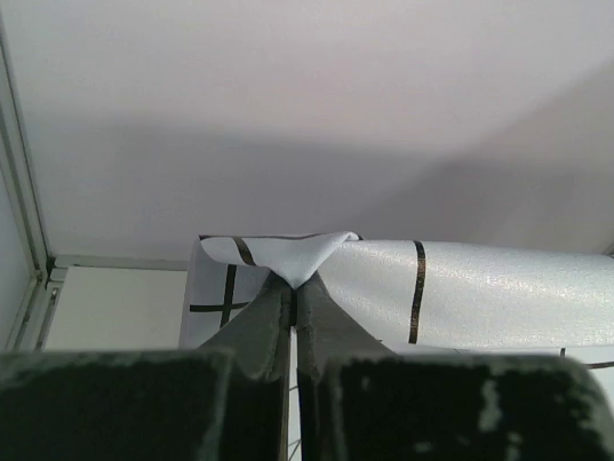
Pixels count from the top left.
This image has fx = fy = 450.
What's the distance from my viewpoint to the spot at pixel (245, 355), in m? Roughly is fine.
0.08 metres.

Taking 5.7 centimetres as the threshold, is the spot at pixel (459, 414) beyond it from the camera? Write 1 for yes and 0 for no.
0

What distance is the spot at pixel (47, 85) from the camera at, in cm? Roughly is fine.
Depth: 55 centimetres.

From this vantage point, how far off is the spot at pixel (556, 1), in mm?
Looks like 581 millimetres.

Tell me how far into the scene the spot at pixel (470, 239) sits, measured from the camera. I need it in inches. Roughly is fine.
It's about 36 inches away.

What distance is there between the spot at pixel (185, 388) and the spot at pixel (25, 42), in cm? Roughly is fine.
Straight line: 63 centimetres.

